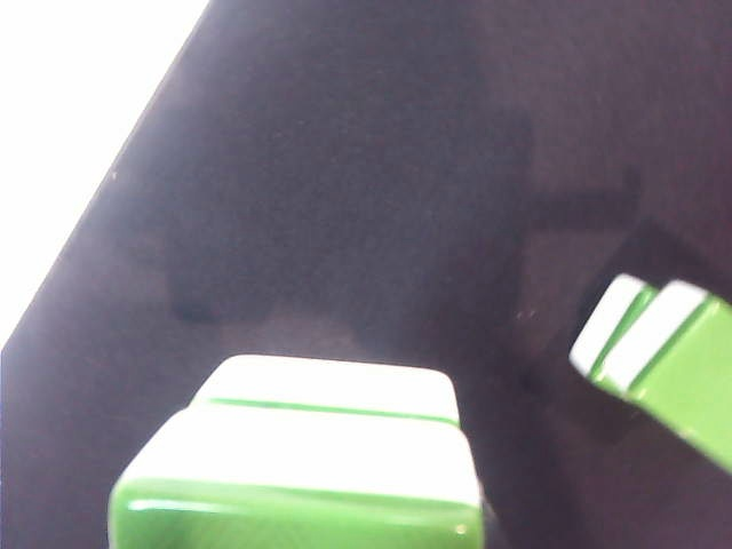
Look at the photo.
<question>Looking from the camera, how much further away is point (81, 440) than point (340, 478) (inches)? No need to be exact.</question>
<answer>5</answer>
<question>In terms of depth, which comes first from the camera: point (523, 153) or point (657, 345)?</question>
<answer>point (657, 345)</answer>
<question>Not the pixel distance, the real one: how far is point (340, 478) from point (455, 336) (inches)? No need to be exact.</question>
<answer>5</answer>
<question>From this vantage point, how far off is point (455, 336) (inches)? No need to be exact.</question>
<answer>7</answer>
<question>How far does point (57, 438) lie from the point of view of this shot (inches)? No need to be exact.</question>
<answer>7</answer>
<question>Give me the depth of point (189, 177). (in inches) No need to be exact.</question>
<answer>7</answer>
<question>Between point (81, 440) and point (657, 345), what's the distance (inches)? No need to be exact.</question>
<answer>8</answer>
<question>What distance separates point (189, 177) from point (523, 153) (inches)? No need to be exact.</question>
<answer>4</answer>
